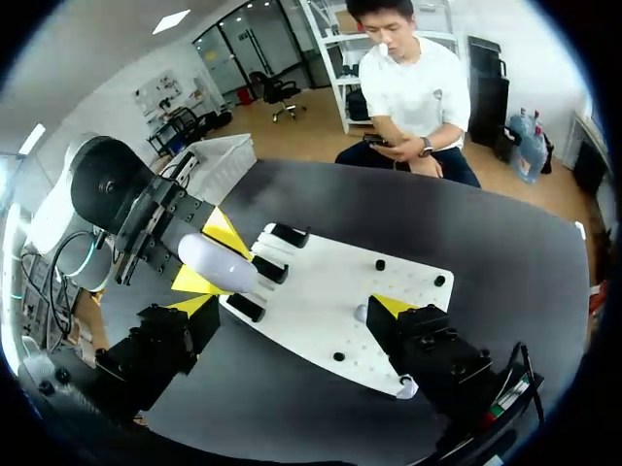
Depth check: which is nearer the camera, point x=299, y=349 or point x=376, y=113? Return JSON. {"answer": "point x=299, y=349"}
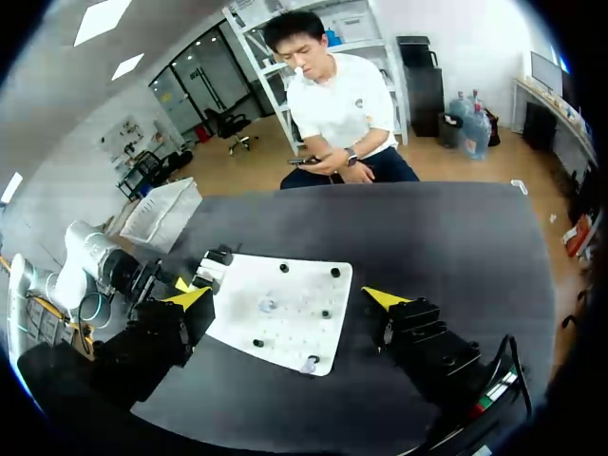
Depth check: which is nearer the camera, point x=346, y=99 or point x=276, y=121? Return JSON. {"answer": "point x=346, y=99"}
